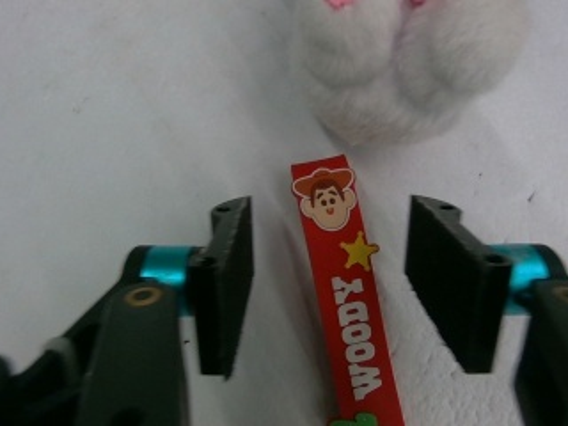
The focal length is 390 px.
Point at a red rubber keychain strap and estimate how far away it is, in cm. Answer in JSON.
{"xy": [339, 247], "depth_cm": 10.4}
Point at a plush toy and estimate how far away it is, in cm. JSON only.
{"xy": [396, 59], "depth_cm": 8.3}
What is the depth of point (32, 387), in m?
0.057
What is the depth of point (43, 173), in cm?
12.3
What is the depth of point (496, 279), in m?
0.067
